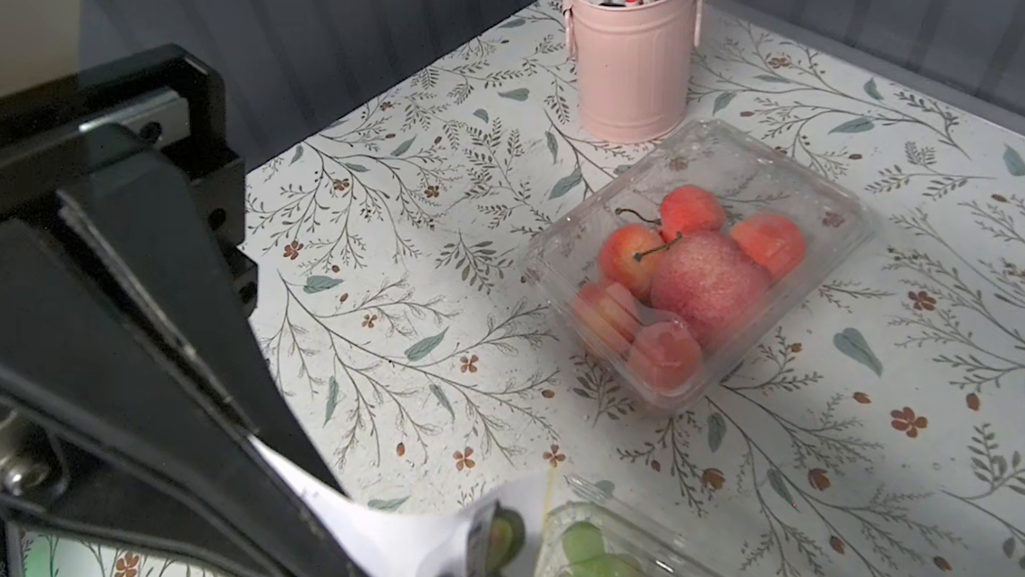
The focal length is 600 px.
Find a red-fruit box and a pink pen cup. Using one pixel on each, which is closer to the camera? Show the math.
Red-fruit box: pixel (679, 261), depth ≈ 35.1 cm
Pink pen cup: pixel (632, 47), depth ≈ 44.5 cm
Depths: 35.1 < 44.5
Closer: red-fruit box
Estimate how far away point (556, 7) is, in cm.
66.3
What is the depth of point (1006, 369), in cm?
33.9
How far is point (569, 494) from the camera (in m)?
0.343
